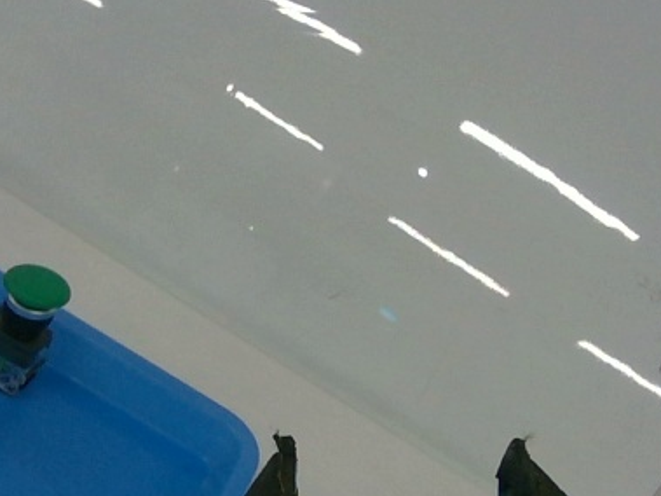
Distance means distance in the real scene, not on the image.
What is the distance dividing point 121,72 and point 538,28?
1.176 feet

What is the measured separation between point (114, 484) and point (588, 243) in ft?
1.451

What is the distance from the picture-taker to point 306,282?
636mm

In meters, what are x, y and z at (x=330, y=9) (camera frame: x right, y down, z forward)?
(0.000, -0.199, 0.611)

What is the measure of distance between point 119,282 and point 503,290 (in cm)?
33.6

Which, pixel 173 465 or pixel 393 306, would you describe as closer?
pixel 173 465

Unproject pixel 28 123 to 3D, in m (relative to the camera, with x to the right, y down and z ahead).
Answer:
(-0.270, -0.111, 0.640)

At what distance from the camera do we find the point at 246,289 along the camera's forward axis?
64.1 centimetres

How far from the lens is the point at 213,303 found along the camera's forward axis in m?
0.643

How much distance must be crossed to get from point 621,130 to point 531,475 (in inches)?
22.95

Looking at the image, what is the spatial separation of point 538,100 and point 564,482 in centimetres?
35.1

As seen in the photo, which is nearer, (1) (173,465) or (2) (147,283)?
(1) (173,465)

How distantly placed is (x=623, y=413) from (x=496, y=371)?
126 millimetres

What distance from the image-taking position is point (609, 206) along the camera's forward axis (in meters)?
0.618

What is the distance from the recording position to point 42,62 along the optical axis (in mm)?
634

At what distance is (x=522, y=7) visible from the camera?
59.9cm

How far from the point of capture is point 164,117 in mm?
631

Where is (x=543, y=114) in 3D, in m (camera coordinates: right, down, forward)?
(0.182, -0.113, 0.610)

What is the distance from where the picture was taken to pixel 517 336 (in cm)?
63.2

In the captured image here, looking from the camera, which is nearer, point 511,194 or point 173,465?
point 173,465

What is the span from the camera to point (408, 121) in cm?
61.8
